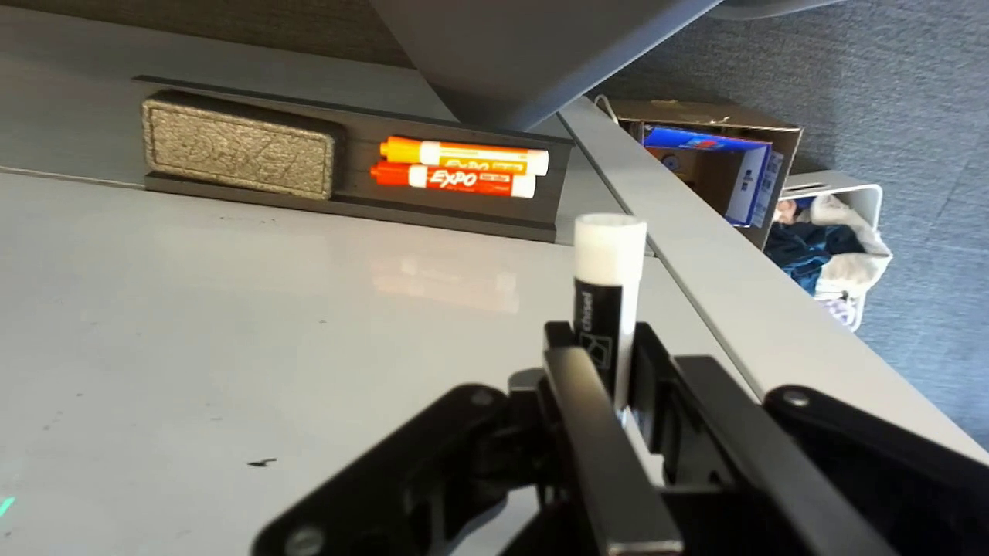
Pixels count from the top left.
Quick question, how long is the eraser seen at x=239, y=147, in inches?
5 in, roughly.
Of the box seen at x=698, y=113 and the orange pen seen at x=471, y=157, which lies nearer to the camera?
The orange pen, by the look of it.
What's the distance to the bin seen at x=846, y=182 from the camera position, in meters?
1.31 m.
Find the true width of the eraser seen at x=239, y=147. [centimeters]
Around 6 cm, I'd say.
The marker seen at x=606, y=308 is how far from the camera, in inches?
Around 6 in.
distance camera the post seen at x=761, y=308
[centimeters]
Looks like 40 cm.
